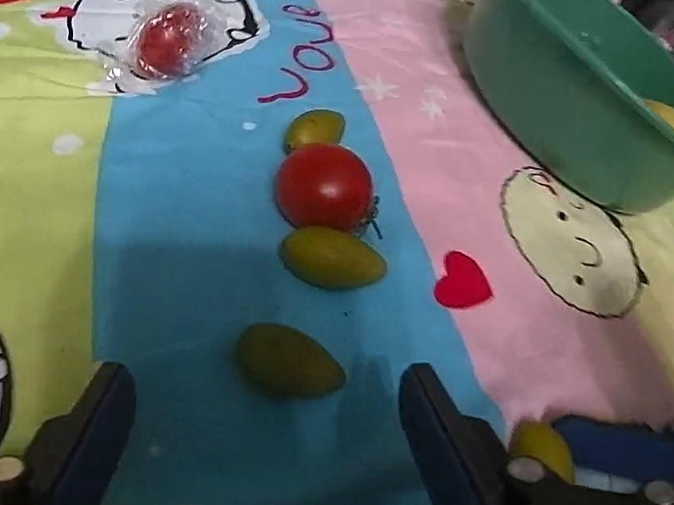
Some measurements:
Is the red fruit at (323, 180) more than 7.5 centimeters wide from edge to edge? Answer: nope
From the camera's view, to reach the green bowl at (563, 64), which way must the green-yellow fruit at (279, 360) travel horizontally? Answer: right
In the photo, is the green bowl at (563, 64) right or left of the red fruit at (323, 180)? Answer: right
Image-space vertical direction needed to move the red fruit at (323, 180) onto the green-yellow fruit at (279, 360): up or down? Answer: down
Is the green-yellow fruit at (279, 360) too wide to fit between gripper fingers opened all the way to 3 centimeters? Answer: nope
